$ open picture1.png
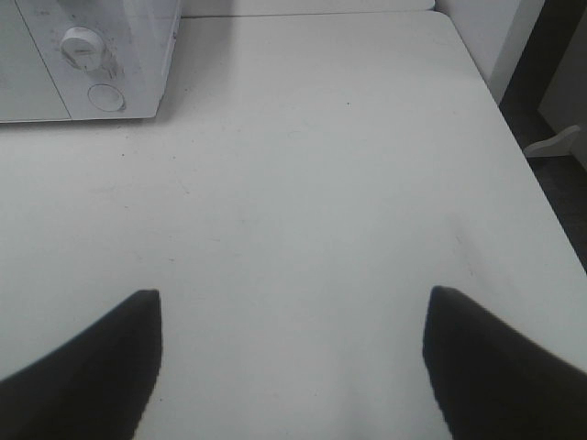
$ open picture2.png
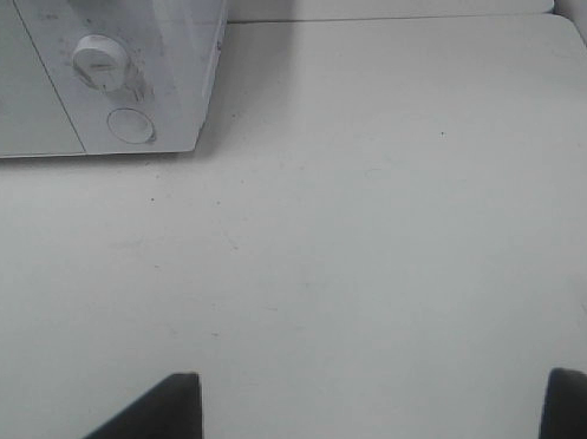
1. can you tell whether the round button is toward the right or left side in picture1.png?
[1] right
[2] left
2
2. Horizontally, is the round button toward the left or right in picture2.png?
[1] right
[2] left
2
